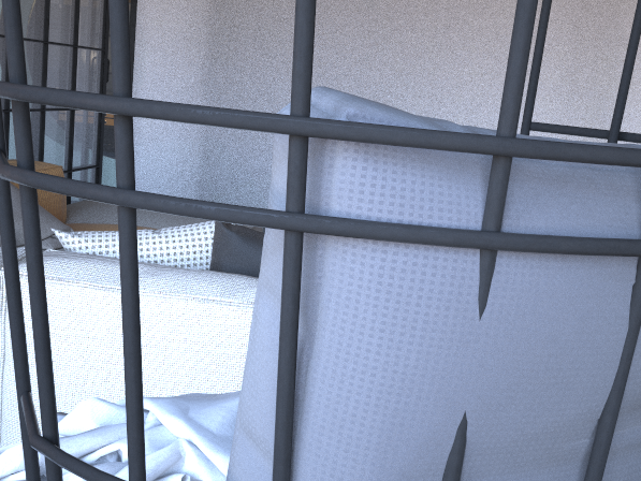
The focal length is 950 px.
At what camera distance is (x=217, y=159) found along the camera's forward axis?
734 centimetres

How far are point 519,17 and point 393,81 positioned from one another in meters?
6.62

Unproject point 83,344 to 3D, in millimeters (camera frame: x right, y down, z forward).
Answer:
(-508, 223, 2094)

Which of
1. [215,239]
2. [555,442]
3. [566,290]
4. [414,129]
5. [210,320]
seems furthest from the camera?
[215,239]

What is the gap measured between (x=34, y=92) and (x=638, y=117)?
22.1ft

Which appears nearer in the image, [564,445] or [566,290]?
[566,290]

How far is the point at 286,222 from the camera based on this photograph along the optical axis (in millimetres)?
569

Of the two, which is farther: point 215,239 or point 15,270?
point 215,239

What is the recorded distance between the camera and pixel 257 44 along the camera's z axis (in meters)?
7.17

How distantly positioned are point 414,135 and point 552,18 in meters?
6.67

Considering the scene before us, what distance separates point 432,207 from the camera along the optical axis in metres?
0.57

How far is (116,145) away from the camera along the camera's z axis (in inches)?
24.1

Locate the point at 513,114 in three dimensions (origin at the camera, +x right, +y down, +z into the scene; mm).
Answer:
(112, -74, 548)

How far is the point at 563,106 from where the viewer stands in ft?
22.6

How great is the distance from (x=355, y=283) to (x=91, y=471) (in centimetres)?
25

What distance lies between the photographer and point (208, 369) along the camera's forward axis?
2.05m

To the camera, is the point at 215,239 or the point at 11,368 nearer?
the point at 11,368

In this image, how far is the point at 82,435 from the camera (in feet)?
2.95

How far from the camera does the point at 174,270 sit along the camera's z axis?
7.21ft

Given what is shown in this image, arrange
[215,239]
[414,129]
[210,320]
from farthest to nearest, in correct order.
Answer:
[215,239], [210,320], [414,129]

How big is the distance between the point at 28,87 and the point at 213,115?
0.48 feet

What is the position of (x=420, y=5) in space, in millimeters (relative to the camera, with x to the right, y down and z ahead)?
(732, -1719, 6948)

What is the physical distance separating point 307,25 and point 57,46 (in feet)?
17.6
